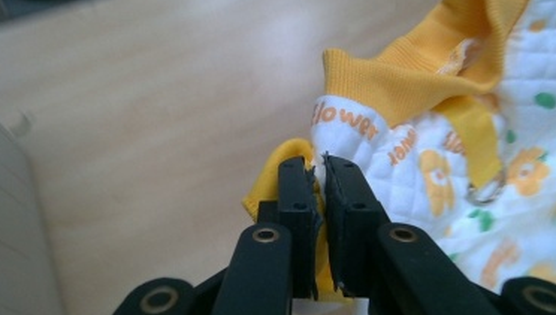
From the camera, how far is point (425, 227), in m? Roughly is fine. Answer: about 0.12 meters
In the actual world, the dress at (444, 158) is how far from point (535, 188), in m? Roughly is fine. Answer: about 0.07 meters
How much is the distance from point (425, 227) to point (437, 27), in m? Roughly is fine. Answer: about 0.09 meters
What's the depth of point (204, 297) in this frame, in m? Roughly is fine. Answer: about 0.06 meters
Estimate depth: point (248, 135). [m] Roughly is fine. Answer: about 0.22 meters
